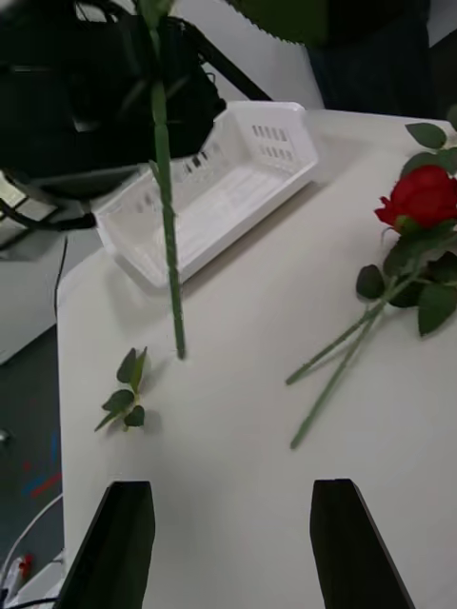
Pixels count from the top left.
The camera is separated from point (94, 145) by 0.180 m.
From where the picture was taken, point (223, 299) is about 0.534 m away.
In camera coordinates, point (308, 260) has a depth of 0.498 m.
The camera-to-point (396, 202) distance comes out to 0.378 m.
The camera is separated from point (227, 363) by 0.449 m.
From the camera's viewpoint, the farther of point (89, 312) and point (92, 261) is point (92, 261).
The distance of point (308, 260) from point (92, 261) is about 0.572 m.
